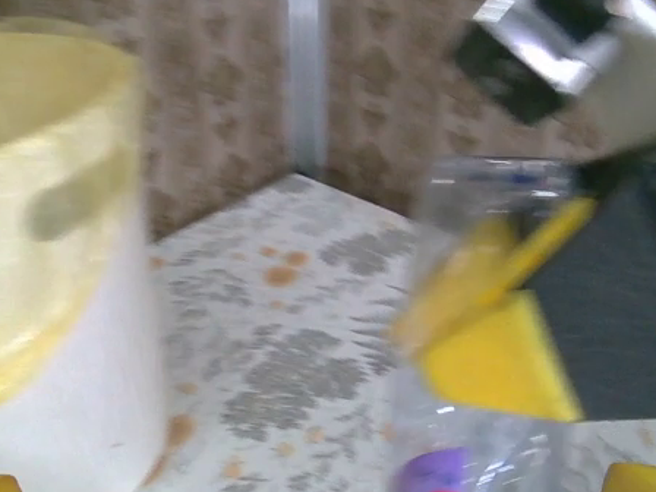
Q: Looking at this photo, what's the depth of point (463, 24) in inches?
A: Roughly 27.6 inches.
Q: Say how far point (505, 109) is from point (0, 126). [inches]
A: Roughly 15.9 inches.
Q: How far is point (505, 109) from where the picture was taken in inches?
A: Roughly 7.9 inches.
Q: Range to point (211, 174) in inches?
A: Roughly 32.0 inches.
Q: I want to know how far point (324, 384) is from the camera. [inches]
A: Roughly 20.8 inches.
Q: Tell me the distance between the camera and point (147, 356). [inches]
A: Roughly 15.7 inches.
